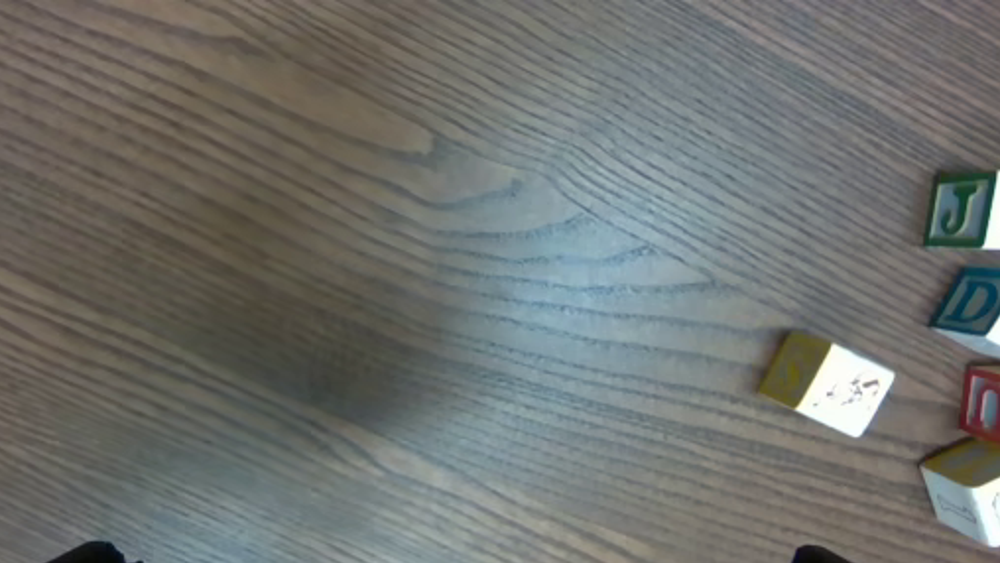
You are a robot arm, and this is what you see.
The estimated depth of the animal cube @ 823,380 from the camera is twenty-five centimetres.
The width of the animal cube @ 823,380 is three centimetres.
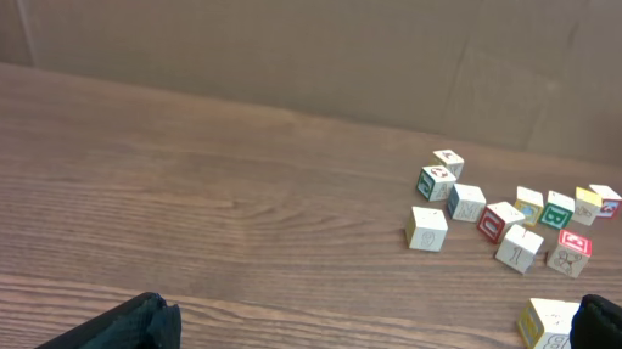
The estimated depth of the animal cube @ 426,226 from the camera is thirty-six centimetres.
